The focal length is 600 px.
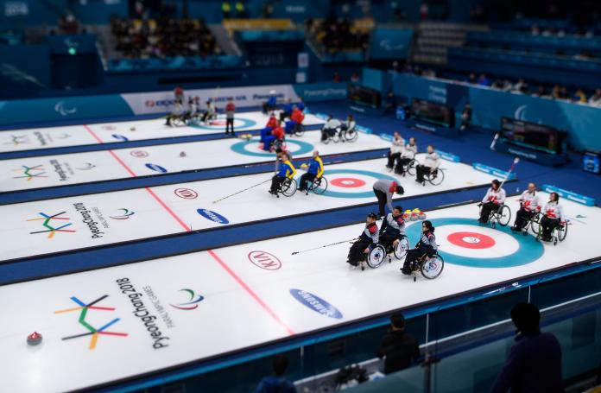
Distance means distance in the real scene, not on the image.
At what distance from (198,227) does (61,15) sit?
29.8 m

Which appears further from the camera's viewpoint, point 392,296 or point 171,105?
point 171,105

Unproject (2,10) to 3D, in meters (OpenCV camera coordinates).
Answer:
(-18.95, -11.79, 38.12)

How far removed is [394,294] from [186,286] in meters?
4.43

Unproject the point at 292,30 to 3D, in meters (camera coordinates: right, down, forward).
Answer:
(-0.61, -12.36, 44.75)

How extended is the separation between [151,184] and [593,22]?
35496 millimetres

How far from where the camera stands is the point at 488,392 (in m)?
7.70

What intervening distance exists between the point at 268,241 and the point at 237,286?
110 inches

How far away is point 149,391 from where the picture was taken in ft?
23.5

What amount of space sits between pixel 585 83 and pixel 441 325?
3176 cm

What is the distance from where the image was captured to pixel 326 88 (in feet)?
127

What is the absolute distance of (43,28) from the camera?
38344 mm

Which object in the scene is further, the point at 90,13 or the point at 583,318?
the point at 90,13

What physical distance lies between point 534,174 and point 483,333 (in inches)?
575

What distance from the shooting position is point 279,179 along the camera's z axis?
18859mm

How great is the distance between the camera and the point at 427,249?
1299 centimetres

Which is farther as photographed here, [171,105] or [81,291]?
[171,105]

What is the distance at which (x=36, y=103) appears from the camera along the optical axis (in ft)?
102

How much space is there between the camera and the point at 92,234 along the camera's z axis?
1584 centimetres

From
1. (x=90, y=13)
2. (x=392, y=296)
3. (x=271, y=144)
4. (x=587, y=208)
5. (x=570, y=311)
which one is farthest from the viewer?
(x=90, y=13)

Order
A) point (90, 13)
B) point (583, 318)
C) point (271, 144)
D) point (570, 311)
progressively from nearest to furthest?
point (583, 318) → point (570, 311) → point (271, 144) → point (90, 13)

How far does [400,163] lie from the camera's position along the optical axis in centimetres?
2155

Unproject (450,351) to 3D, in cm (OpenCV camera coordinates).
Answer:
(197, 203, 790)
